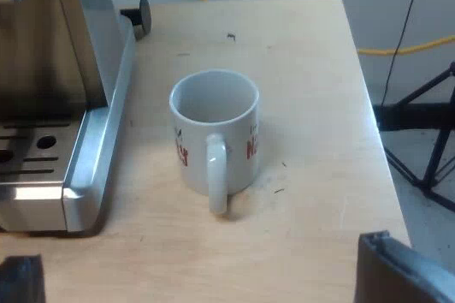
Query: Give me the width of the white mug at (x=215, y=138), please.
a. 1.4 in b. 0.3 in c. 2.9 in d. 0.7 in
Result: c.
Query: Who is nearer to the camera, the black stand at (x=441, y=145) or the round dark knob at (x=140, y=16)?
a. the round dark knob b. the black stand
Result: a.
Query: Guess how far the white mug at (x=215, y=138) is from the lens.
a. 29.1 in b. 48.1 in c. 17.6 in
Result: c.
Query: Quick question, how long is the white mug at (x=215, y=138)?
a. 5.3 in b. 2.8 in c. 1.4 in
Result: a.
